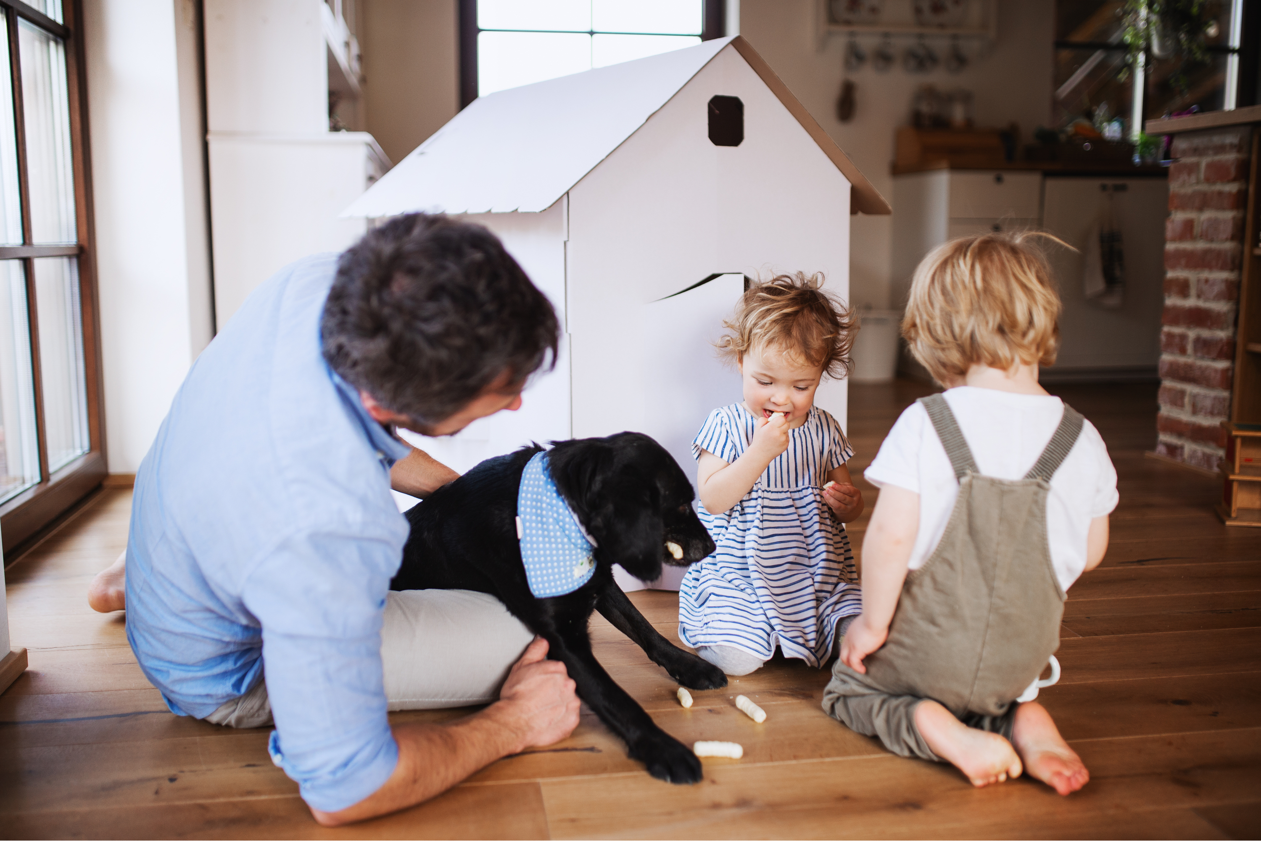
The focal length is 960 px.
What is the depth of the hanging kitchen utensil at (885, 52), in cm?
459.4
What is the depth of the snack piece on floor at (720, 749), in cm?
110.0
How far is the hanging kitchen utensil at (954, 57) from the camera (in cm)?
464.1
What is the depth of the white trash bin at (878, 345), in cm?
443.4
